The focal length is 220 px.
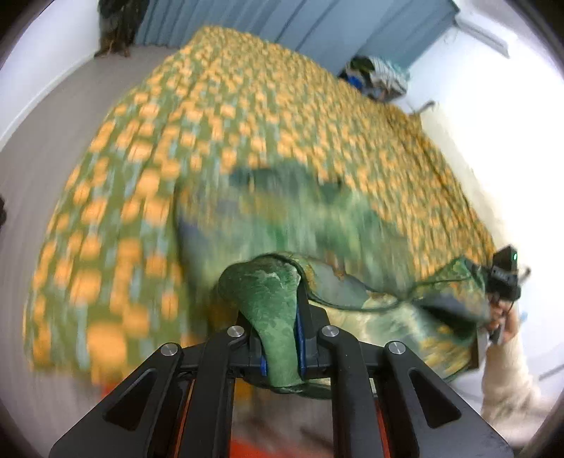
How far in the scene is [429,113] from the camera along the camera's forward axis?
4.658ft

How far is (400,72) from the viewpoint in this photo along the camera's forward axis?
1.671 meters

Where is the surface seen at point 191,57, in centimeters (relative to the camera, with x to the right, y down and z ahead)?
(-33.3, -66.6, 56.7)

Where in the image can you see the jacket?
(317, 229)

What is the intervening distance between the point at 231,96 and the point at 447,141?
1674 mm

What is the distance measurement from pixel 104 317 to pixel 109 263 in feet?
0.274

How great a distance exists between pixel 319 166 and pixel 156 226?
46.6 cm

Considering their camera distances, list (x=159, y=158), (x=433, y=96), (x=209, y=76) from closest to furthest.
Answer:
1. (x=159, y=158)
2. (x=209, y=76)
3. (x=433, y=96)

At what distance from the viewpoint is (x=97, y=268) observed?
0.233m

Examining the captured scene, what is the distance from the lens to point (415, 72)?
65.28 inches

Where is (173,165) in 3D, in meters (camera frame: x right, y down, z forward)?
(-0.206, -0.133, 0.371)

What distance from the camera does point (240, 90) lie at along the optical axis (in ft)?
2.032

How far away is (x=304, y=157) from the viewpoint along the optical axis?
0.585 m

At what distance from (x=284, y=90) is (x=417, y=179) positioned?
888mm

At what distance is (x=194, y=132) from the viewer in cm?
43.2

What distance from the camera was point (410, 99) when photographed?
5.793 ft

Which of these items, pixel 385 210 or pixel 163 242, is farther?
pixel 385 210

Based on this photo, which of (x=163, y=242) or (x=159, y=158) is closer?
(x=163, y=242)
